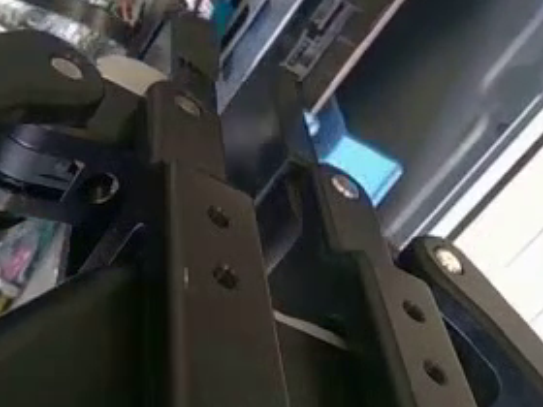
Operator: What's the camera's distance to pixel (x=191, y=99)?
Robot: roughly 12.1 cm
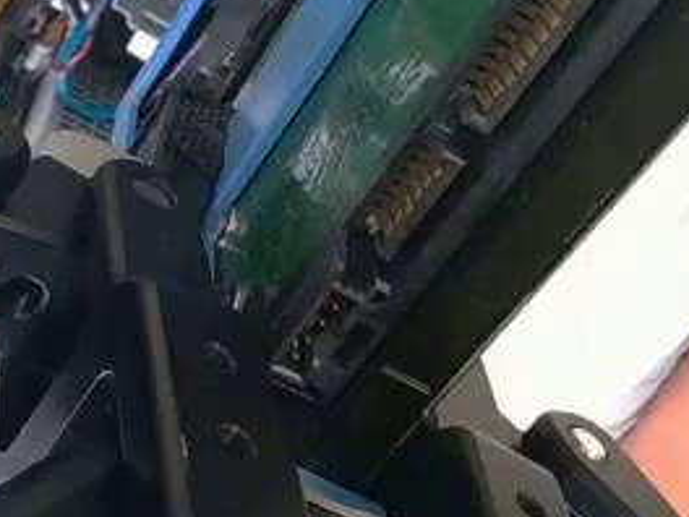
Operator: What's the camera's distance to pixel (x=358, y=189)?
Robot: roughly 10.6 cm
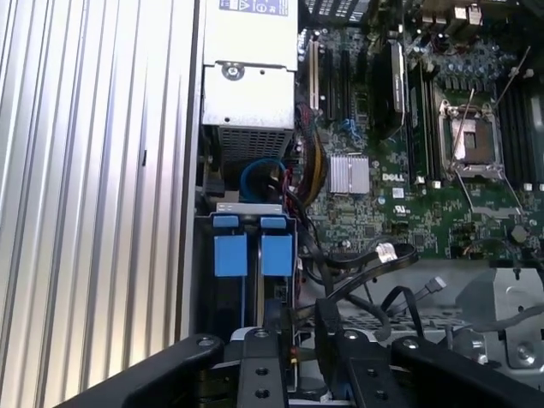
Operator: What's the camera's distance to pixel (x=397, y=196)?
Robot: roughly 38.3 cm
